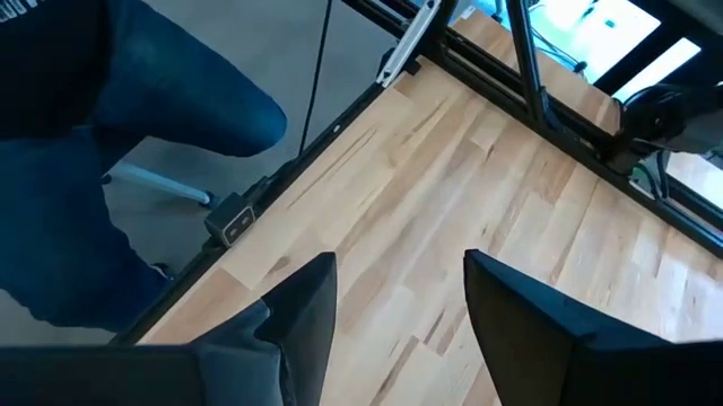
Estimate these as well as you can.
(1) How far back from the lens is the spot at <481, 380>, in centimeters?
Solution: 42.0 centimetres.
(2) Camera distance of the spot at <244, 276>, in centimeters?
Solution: 41.3 centimetres.
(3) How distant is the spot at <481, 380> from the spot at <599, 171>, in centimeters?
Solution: 39.1 centimetres.
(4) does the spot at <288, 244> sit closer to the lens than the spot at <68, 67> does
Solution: Yes.
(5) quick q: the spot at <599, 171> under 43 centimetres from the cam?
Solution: No.
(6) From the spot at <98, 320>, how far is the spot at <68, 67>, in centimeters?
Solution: 41.0 centimetres.
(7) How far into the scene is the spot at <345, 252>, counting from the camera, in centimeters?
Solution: 45.0 centimetres.
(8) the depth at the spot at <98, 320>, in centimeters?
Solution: 60.1 centimetres.
